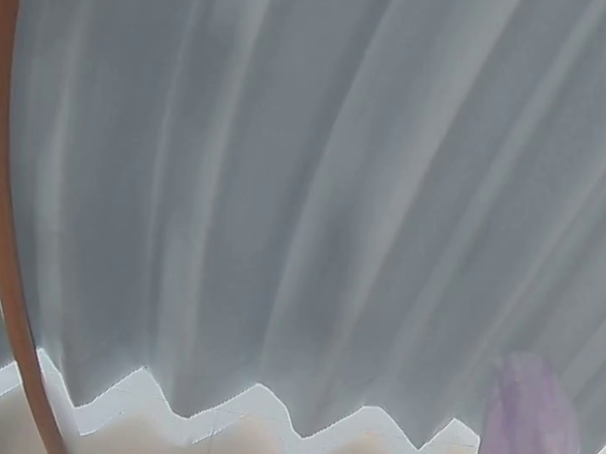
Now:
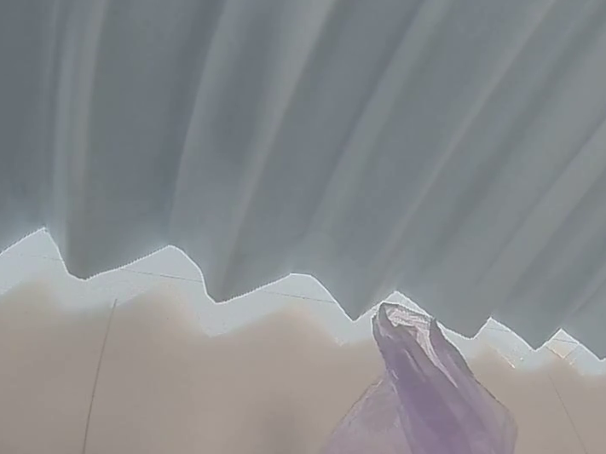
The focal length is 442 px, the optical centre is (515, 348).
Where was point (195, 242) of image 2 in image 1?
[282, 384]
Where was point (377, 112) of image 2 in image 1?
[439, 280]
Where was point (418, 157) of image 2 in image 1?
[476, 320]
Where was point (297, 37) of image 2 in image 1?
[372, 239]
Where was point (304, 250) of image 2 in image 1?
[375, 390]
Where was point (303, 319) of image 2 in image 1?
[375, 449]
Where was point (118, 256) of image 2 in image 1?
[216, 397]
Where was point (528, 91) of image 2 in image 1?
[570, 254]
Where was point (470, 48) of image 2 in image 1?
[518, 230]
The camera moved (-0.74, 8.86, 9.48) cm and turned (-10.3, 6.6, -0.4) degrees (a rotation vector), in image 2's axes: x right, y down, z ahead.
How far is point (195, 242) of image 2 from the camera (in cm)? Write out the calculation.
Match in image 1: (282, 384)
Lens distortion: too large to triangulate
Depth ≈ 53.0 cm
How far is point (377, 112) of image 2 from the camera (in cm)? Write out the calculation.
Match in image 1: (439, 280)
Lens distortion: too large to triangulate
Depth ≈ 52.5 cm
